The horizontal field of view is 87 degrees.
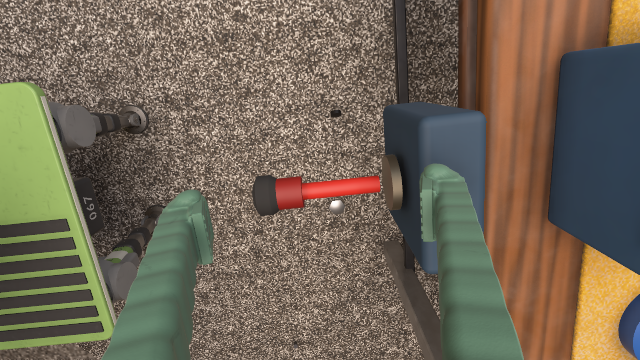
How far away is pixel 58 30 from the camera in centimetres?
107.6

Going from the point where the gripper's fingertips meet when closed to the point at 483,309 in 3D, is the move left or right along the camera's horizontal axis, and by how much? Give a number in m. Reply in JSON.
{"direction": "right", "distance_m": 0.049}

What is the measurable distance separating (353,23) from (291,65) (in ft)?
0.779

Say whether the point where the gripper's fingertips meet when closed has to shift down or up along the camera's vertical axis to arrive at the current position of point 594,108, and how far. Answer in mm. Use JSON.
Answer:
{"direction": "up", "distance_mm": 86}

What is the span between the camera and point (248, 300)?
1.350 m

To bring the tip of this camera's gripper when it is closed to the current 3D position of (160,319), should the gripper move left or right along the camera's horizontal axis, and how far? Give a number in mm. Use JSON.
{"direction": "left", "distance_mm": 46}

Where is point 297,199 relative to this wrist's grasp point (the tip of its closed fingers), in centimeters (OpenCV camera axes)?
(-1.7, 0.1, 7.2)

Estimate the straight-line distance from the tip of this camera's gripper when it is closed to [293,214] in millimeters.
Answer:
1029

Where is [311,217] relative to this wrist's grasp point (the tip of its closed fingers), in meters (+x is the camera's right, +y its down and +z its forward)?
(-0.028, 0.123, 1.023)

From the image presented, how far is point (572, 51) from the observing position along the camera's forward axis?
35.7cm

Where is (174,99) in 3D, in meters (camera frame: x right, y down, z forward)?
(-0.490, -0.271, 1.136)

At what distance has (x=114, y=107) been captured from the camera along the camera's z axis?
44.97 inches

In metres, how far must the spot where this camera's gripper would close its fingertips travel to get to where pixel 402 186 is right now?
0.117

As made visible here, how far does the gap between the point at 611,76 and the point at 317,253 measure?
43.10 inches

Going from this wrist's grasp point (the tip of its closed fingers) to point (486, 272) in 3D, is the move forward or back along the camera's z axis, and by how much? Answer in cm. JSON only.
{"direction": "back", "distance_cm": 12.3}

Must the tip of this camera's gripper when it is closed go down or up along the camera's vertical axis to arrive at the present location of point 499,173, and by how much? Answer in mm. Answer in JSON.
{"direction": "up", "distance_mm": 25}

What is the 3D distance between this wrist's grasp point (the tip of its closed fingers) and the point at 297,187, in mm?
74

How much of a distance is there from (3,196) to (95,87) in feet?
1.857

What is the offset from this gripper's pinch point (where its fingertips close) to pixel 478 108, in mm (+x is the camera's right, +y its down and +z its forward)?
(194, -103, 173)

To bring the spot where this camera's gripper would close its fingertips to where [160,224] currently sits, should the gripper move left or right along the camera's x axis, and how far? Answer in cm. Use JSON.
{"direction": "left", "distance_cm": 8.5}
